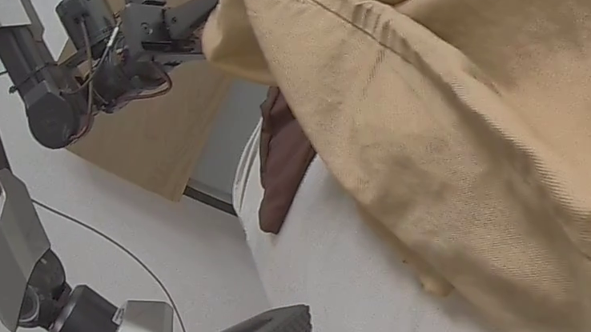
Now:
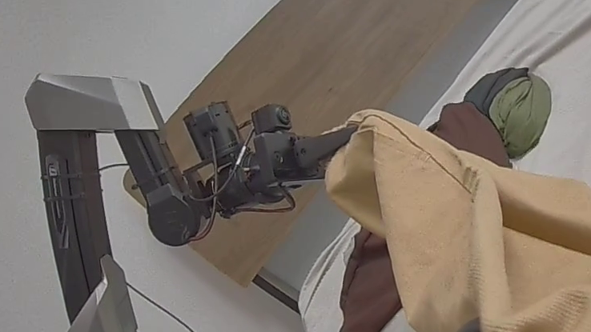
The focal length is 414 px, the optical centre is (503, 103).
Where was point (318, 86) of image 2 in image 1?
out of view
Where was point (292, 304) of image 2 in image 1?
[228, 208]
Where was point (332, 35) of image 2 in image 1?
out of view
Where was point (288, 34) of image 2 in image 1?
out of view
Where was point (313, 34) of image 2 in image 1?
out of view
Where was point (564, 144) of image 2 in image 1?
out of view
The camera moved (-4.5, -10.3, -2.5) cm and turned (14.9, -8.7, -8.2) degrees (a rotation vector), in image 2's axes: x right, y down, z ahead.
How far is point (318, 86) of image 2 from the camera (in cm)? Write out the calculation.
Match in image 1: out of view, so can't triangulate
Depth by eye ≈ 99.3 cm
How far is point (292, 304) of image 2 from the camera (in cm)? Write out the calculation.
Match in image 1: (228, 208)
Lens distortion: too large to triangulate
Depth by eye ≈ 87.2 cm
